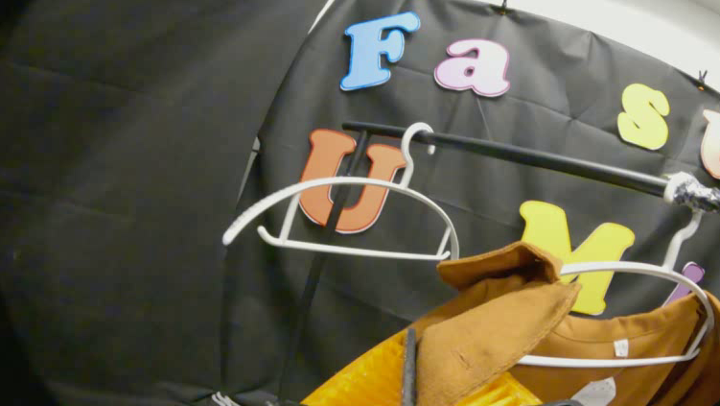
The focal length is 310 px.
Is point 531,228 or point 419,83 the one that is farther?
point 419,83

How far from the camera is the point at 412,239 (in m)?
0.79

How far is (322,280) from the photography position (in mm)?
875

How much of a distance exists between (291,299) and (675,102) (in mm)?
1408

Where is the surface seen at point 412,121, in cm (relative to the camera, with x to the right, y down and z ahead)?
(14.8, -27.1, 85.7)

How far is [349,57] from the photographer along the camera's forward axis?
981mm

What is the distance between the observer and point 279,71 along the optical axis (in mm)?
939

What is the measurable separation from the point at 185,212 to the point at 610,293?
1.23 m

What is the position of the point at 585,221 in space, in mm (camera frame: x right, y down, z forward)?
(551, 57, 607)

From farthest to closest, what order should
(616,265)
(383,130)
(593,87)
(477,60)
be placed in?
(477,60), (593,87), (383,130), (616,265)

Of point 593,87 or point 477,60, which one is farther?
point 477,60

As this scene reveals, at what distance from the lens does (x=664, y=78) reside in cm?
50.9

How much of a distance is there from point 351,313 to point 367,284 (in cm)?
11.7

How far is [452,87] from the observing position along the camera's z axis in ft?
2.69

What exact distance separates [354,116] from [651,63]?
1023mm

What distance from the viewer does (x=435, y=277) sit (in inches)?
29.82

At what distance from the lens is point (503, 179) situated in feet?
2.36
